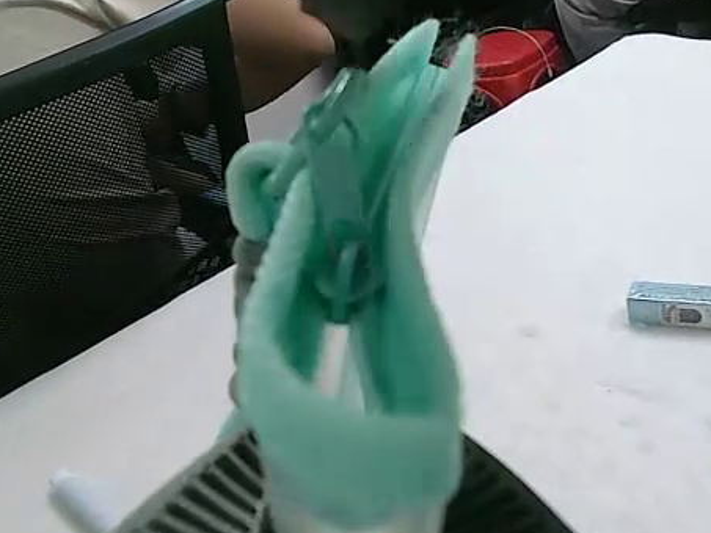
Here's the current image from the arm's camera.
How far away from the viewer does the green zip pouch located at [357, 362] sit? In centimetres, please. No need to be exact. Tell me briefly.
Looking through the camera, the green zip pouch located at [357, 362] is about 11cm away.
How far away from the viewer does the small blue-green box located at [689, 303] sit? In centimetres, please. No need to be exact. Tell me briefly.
Looking through the camera, the small blue-green box located at [689, 303] is about 33cm away.
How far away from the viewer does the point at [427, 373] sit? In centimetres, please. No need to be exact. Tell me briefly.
Looking through the camera, the point at [427, 373] is about 10cm away.
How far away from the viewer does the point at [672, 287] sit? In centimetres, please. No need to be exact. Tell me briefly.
Looking through the camera, the point at [672, 287] is about 34cm away.
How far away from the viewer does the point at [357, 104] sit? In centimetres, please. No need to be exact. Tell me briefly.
Looking through the camera, the point at [357, 104] is about 13cm away.
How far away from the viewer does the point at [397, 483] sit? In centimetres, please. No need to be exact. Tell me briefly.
Looking through the camera, the point at [397, 483] is about 9cm away.
